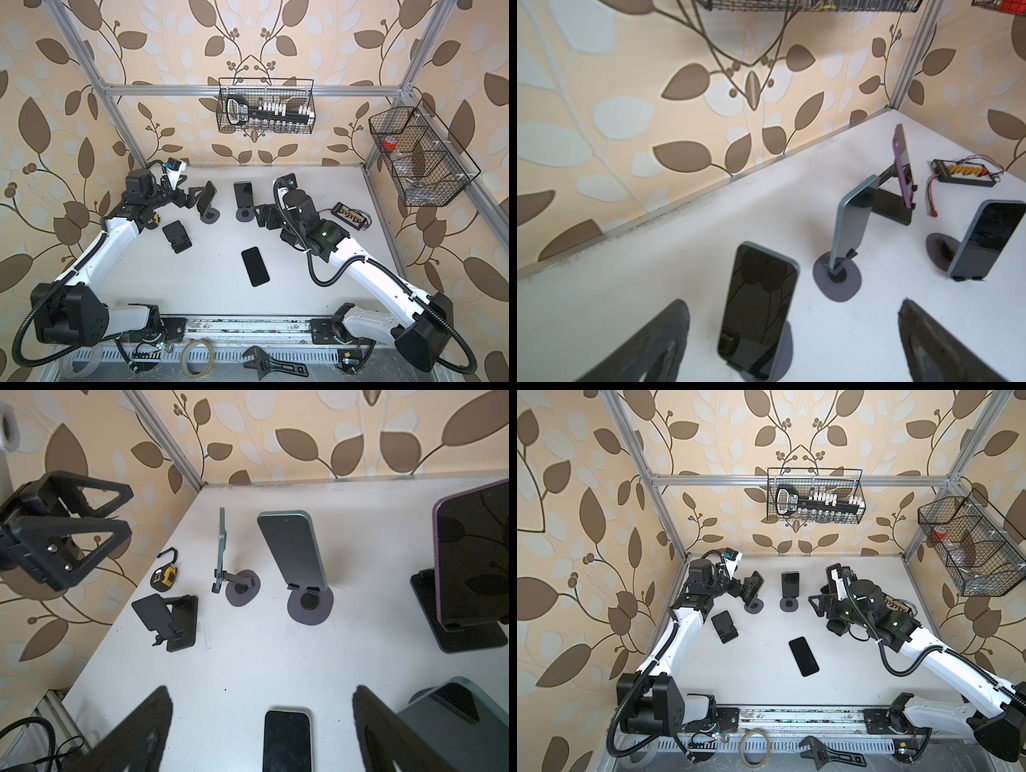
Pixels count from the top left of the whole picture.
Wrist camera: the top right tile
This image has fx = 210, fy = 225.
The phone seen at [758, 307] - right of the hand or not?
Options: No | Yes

No

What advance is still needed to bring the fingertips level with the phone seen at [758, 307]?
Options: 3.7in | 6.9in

3.7in

